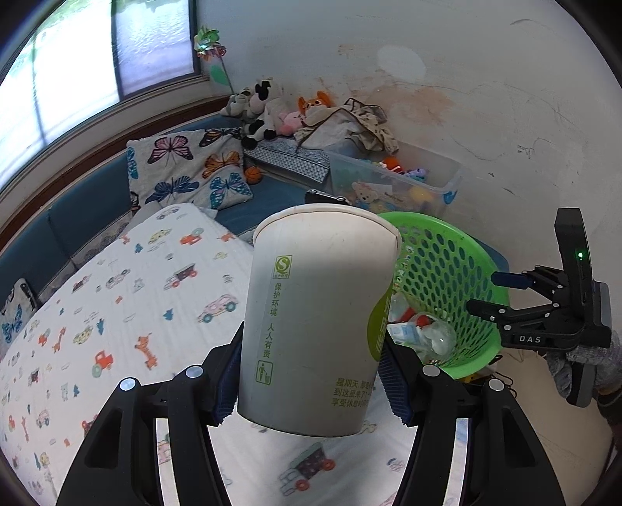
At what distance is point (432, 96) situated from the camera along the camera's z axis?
604 mm

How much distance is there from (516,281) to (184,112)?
163.5cm

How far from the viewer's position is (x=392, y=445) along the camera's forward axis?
15.6 centimetres

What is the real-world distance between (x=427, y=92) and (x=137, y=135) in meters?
1.440

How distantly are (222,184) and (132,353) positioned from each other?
89.7 centimetres

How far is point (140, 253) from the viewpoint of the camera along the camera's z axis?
1.122 ft

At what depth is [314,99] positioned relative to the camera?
910mm

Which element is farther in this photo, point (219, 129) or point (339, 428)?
point (219, 129)

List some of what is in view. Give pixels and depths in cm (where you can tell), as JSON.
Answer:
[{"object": "cartoon-print quilt", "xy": [117, 311], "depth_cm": 25.7}, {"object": "green basket", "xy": [447, 280], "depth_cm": 38.4}, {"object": "white paper cup", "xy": [315, 323], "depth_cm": 7.7}, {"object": "clear toy bin", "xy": [393, 183]}]

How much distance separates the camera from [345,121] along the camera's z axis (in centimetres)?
82.8

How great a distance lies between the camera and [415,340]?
348mm

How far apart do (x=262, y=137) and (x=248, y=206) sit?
39.3 cm

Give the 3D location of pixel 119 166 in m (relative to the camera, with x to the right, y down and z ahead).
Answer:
(-0.872, -0.454, 0.765)

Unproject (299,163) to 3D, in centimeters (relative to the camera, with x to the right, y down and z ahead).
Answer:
(-4.7, -43.4, 96.1)

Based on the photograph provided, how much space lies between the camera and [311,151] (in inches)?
35.68

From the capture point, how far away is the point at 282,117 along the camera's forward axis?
100.4 cm

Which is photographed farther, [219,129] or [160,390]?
[219,129]

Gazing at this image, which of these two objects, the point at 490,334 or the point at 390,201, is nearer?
the point at 490,334
